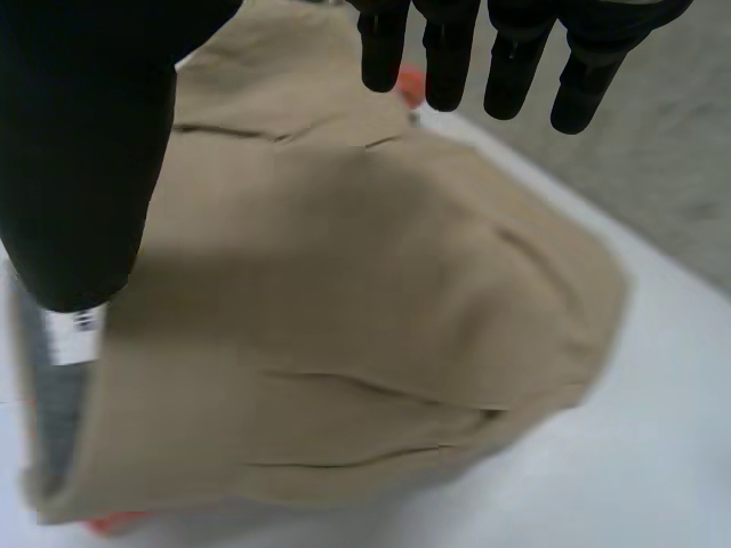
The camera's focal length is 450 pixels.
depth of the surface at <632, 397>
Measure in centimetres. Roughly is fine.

34cm

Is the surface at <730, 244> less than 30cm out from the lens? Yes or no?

no

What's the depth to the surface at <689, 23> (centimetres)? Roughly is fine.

55cm

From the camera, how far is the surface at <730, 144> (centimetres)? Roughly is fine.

54cm

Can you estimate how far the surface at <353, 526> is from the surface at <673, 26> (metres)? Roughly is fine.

0.68m

